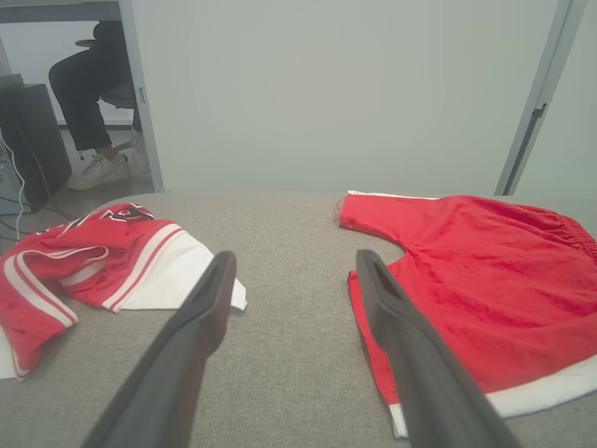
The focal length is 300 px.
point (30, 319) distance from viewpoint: 23 cm.
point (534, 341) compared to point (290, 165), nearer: Point (534, 341).
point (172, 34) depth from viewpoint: 70 cm.
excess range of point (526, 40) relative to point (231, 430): 52 cm.
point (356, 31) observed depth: 70 cm.
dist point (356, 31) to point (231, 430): 79 cm.
